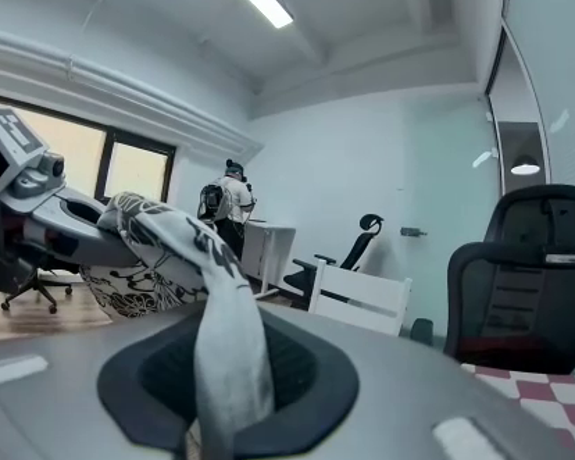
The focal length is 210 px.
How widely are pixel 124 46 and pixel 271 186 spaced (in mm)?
2519

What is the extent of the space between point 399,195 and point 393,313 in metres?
1.532

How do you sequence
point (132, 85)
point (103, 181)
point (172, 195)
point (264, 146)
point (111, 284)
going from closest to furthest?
point (111, 284)
point (132, 85)
point (103, 181)
point (172, 195)
point (264, 146)

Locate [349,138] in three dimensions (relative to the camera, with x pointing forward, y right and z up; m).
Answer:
(2.186, 0.712, 0.984)

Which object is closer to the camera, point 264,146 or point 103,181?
point 103,181

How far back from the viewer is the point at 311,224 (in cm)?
244.3

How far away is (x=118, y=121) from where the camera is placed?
1.636 metres

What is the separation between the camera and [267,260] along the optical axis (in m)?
2.386

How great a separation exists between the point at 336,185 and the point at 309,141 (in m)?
0.681

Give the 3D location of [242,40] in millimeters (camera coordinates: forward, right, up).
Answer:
(2048, -478, 2482)

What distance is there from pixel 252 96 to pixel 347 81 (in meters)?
1.597

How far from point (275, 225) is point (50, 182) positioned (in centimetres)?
214.8

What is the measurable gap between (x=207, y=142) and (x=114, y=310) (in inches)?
112.29

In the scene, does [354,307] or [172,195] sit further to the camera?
[172,195]

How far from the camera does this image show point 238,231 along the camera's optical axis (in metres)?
1.999

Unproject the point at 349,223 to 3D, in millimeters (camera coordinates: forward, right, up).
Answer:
(2213, 646, 65)

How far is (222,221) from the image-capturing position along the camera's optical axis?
1924 mm

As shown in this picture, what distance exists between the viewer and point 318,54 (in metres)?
2.169

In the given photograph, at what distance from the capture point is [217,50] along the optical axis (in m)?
2.180

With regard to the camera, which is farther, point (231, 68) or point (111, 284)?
point (231, 68)

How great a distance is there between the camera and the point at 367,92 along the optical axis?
80.47 inches

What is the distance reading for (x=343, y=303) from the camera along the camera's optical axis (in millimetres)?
804

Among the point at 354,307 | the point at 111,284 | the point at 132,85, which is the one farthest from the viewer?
the point at 132,85
